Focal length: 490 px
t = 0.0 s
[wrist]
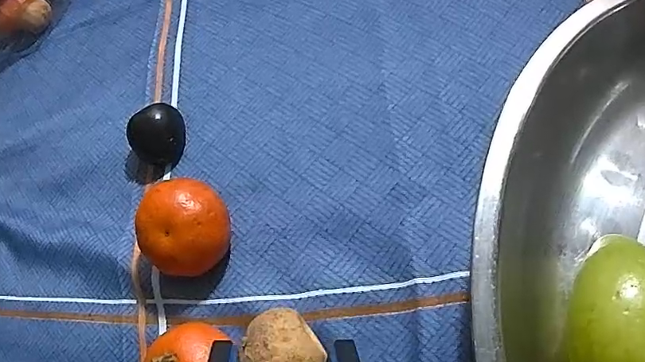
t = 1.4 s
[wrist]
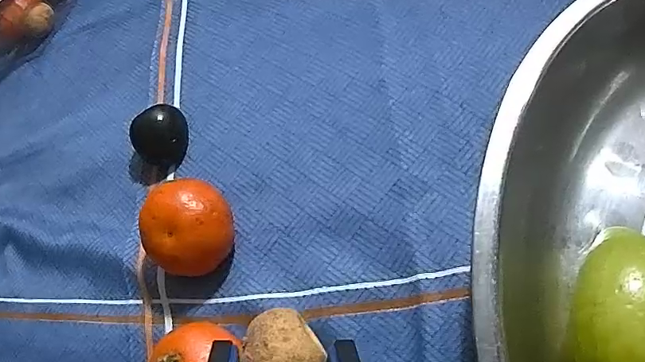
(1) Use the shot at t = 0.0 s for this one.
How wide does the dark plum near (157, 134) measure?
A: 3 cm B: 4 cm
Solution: A
